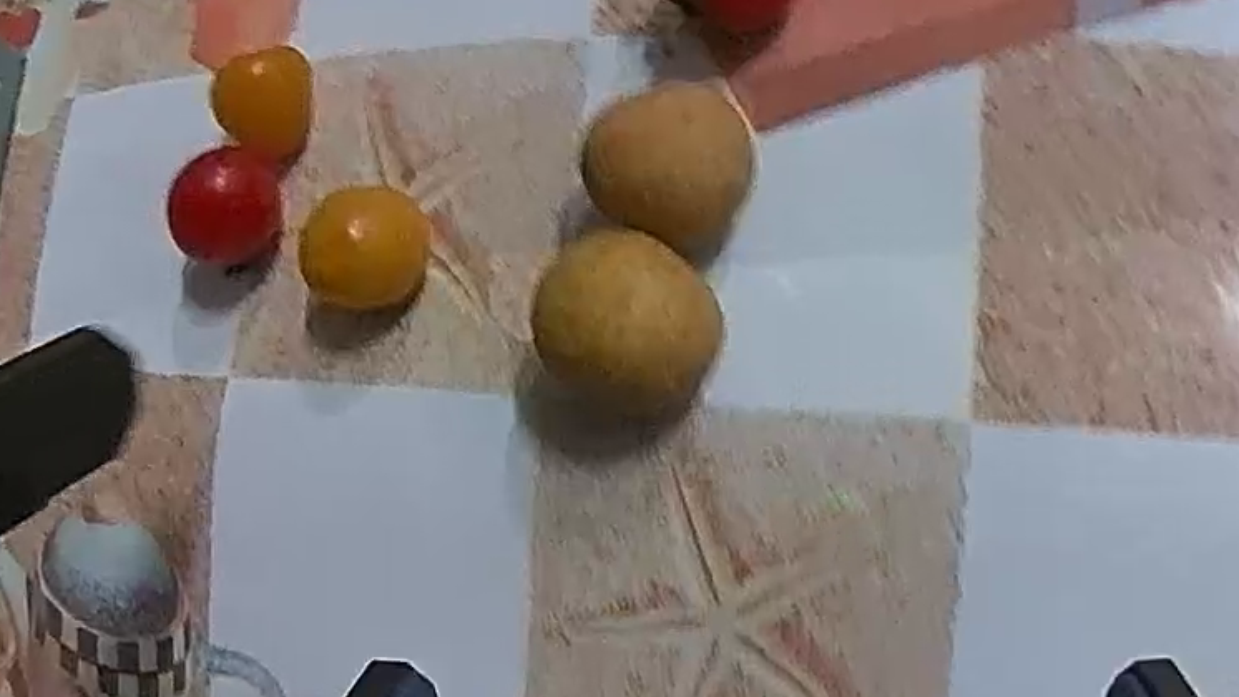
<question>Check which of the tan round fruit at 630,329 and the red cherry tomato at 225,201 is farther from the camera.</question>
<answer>red cherry tomato</answer>
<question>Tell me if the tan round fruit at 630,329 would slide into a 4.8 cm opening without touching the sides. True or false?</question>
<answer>True</answer>
